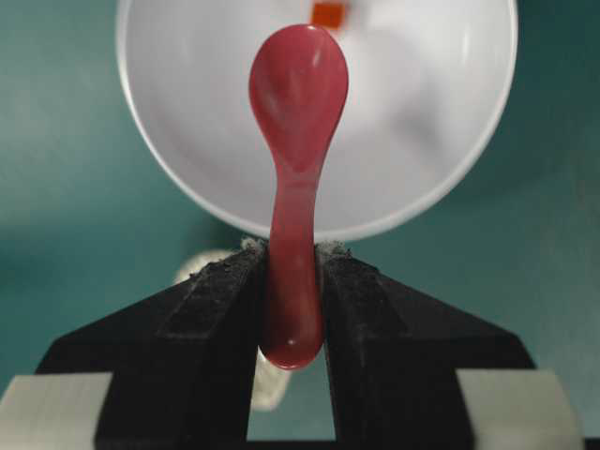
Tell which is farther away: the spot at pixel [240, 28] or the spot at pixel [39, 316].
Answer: The spot at pixel [39, 316]
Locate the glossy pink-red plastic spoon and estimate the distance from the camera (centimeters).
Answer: [298, 102], 18 centimetres
